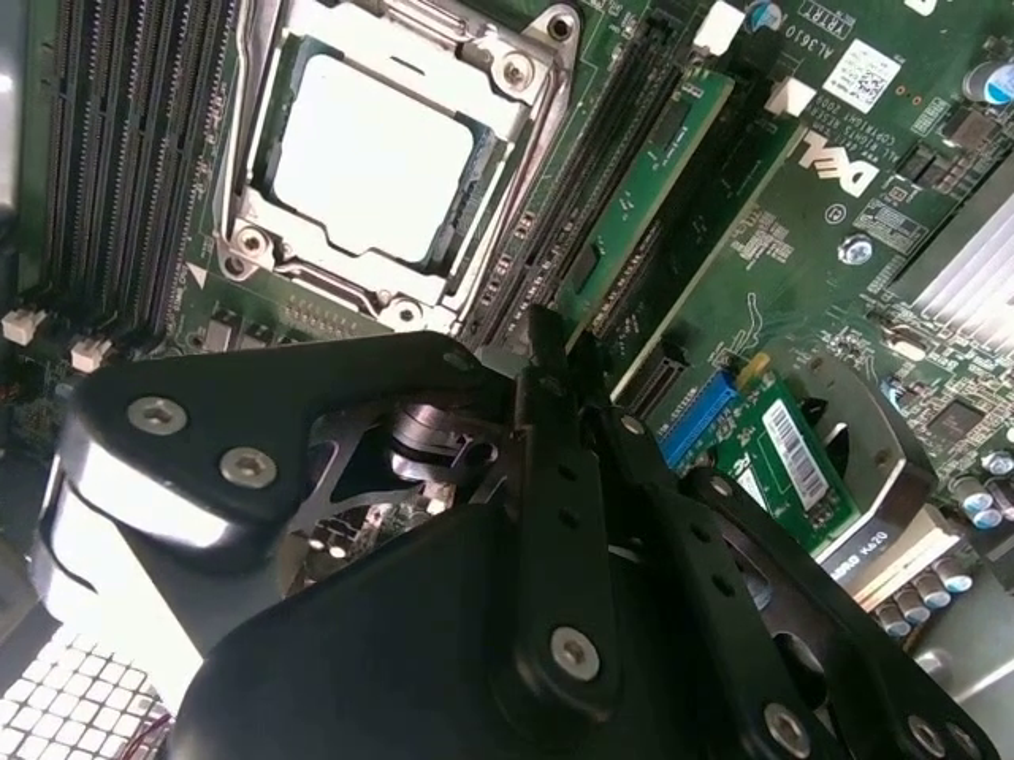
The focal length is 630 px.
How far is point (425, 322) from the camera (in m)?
0.182
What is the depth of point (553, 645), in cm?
6.5
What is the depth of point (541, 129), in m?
0.152
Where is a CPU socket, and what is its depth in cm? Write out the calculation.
Position in the image: (403, 125)
Edge pixels: (233, 141), (538, 173)
Size in the image = sqrt((538 - 233)**2 + (173 - 141)**2) = 307 px
Real size ~ 7.9 cm
Distance = focal length * real size / size in the image = 630 * 7.9 / 307 = 16.2 cm
